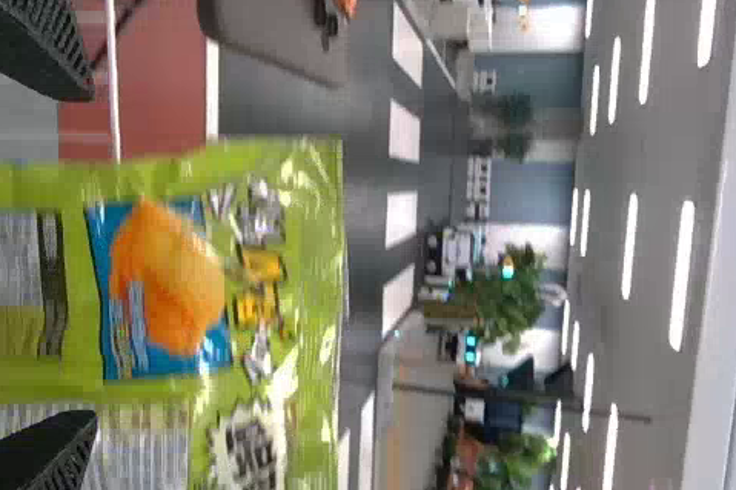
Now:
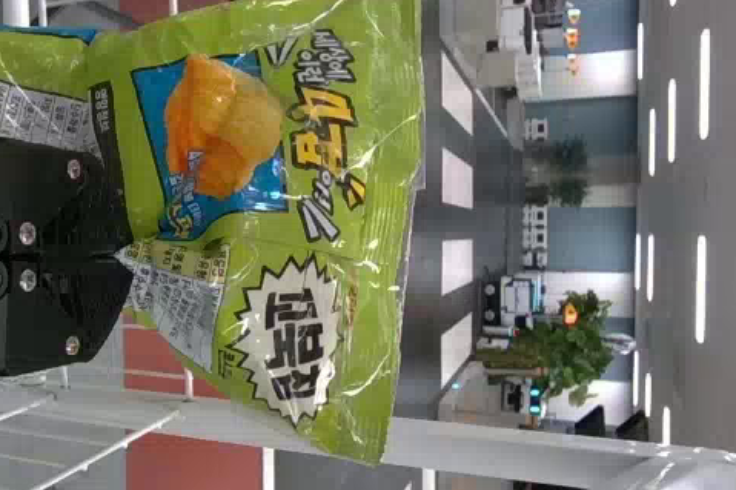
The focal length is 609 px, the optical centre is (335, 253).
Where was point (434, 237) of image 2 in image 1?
[379, 190]
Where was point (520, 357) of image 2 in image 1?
[458, 307]
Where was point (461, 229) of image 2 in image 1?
[407, 182]
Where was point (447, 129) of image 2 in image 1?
[396, 85]
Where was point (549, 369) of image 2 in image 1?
[485, 319]
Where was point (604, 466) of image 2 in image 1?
out of view
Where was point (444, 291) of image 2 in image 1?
[388, 242]
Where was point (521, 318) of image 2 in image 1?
[461, 269]
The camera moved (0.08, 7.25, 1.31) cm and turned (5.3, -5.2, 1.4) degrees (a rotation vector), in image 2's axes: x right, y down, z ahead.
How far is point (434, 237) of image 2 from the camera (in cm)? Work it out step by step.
Match in image 1: (379, 190)
Lens distortion: small
With the camera's turn undone = (379, 190) rotated by (-5.3, 5.2, -1.4) degrees = (434, 244)
Parallax in y = 244 − 237 = 7 px, too small to triangulate
Estimated depth ≈ 575.1 cm
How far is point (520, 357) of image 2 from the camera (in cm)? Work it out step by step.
Match in image 1: (458, 307)
Lens distortion: small
With the camera's turn undone = (458, 307) rotated by (-5.3, 5.2, -1.4) degrees = (521, 363)
Parallax in y = 363 − 357 = 6 px, too small to triangulate
Estimated depth ≈ 750.0 cm
